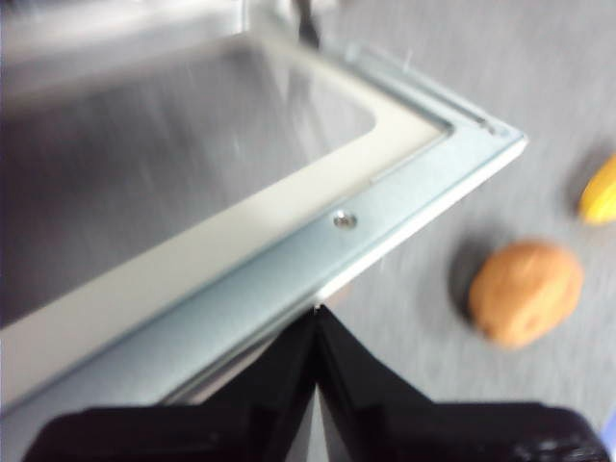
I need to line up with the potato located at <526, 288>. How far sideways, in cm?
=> right: 13.6 centimeters
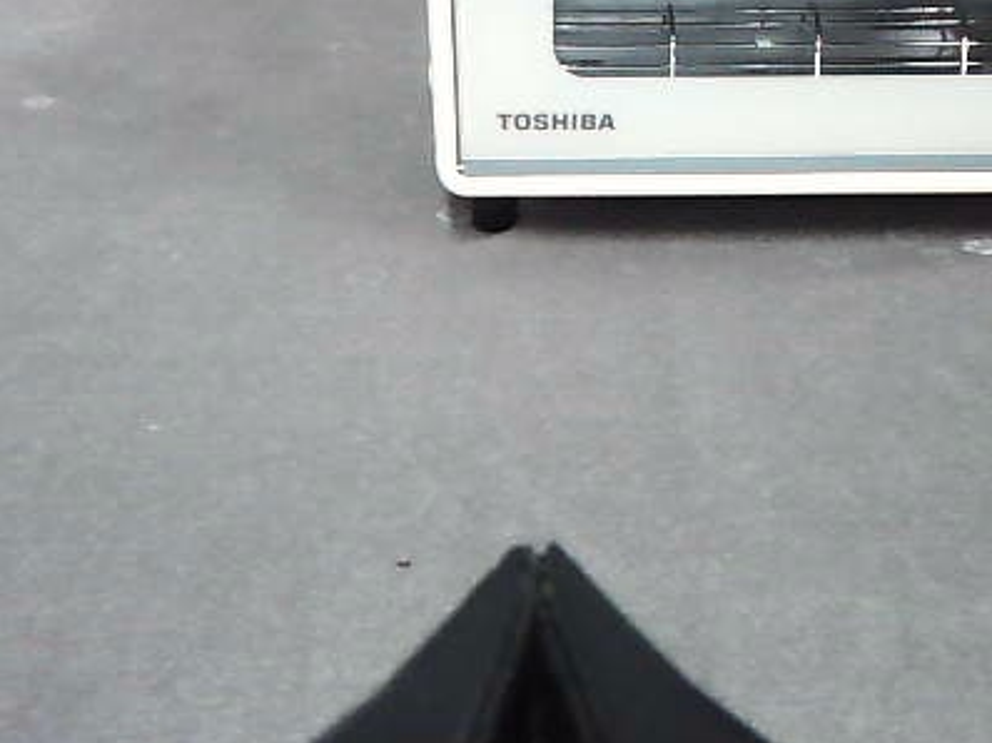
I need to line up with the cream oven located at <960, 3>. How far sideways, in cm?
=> right: 14.3 centimeters
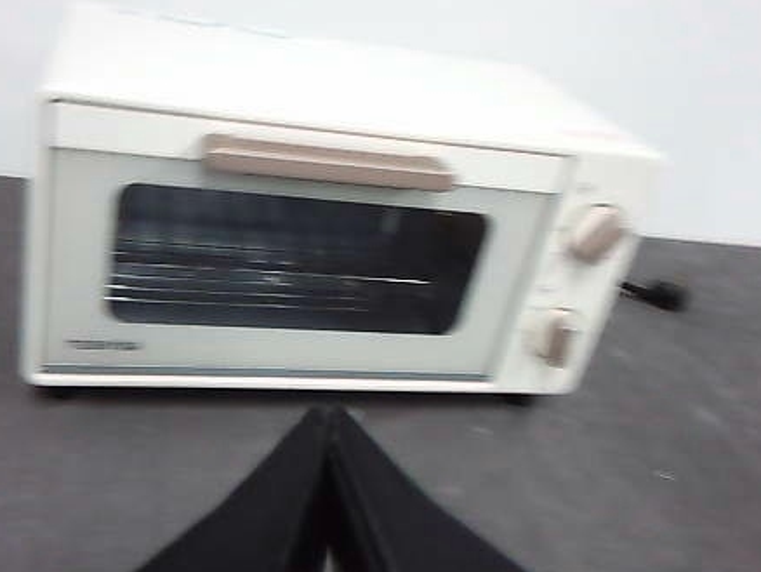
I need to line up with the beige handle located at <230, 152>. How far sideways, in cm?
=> left: 4.7 centimeters
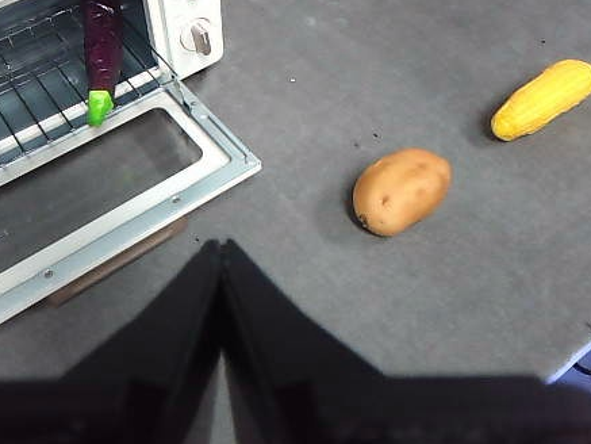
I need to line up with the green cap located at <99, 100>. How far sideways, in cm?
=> left: 10.6 centimeters
